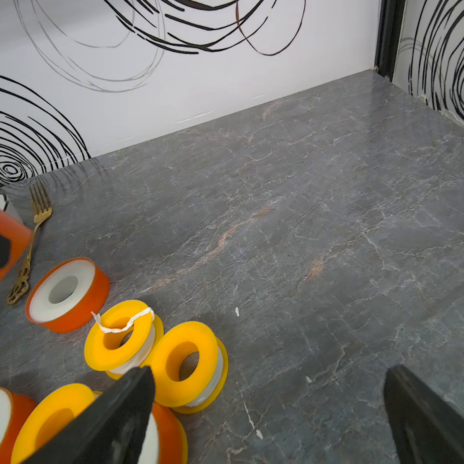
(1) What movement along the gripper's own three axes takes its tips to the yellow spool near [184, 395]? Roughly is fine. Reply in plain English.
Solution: It needs 6 centimetres left, 9 centimetres down and 5 centimetres forward.
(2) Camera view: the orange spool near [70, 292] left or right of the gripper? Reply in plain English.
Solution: left
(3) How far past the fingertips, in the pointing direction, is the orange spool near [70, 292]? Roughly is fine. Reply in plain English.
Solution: 16 centimetres.
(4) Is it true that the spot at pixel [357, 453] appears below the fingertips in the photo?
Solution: Yes.
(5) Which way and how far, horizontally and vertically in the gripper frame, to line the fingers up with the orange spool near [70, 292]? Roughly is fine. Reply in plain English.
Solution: To center the orange spool near [70, 292] on the tool axis, the gripper moves 22 centimetres left and 10 centimetres down.
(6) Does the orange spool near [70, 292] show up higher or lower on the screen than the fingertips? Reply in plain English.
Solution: In the photo, the orange spool near [70, 292] appears higher than the fingertips.
